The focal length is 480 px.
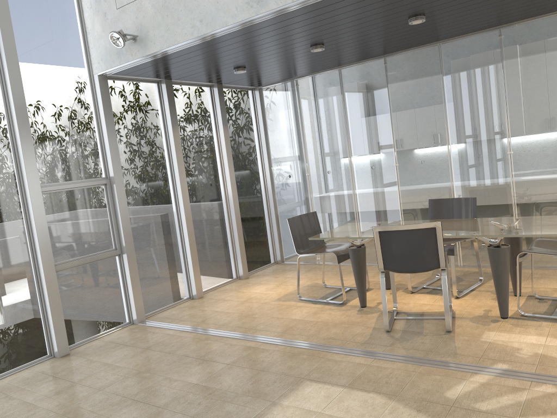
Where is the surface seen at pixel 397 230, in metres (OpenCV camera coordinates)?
(0.97, 0.17, 3.91)

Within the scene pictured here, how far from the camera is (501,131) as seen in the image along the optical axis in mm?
5384

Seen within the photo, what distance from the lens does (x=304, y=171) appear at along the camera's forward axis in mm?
6953

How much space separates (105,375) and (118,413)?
755 mm

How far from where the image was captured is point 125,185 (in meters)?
5.36

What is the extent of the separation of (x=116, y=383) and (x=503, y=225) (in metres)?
3.52

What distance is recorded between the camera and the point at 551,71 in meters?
5.05

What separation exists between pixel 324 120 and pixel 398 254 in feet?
10.4

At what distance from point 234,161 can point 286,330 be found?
307cm

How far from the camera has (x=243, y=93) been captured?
7099mm

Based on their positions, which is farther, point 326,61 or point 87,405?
point 326,61

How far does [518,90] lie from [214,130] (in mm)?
3720

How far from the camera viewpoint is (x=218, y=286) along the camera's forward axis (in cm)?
646

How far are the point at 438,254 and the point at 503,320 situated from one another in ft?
2.76

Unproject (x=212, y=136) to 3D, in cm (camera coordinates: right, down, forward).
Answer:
(-89, -97, 652)

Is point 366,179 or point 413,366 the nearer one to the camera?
point 413,366

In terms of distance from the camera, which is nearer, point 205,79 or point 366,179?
point 205,79

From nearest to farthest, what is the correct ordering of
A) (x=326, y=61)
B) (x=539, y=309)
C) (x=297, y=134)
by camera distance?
(x=539, y=309)
(x=326, y=61)
(x=297, y=134)

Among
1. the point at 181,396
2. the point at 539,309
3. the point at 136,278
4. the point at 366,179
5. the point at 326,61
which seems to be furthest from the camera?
the point at 366,179

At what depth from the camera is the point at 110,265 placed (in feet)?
16.9

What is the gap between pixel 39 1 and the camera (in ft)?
15.3

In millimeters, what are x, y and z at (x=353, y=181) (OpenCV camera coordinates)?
(1028, -375, 6582)

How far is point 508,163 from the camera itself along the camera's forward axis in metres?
5.38
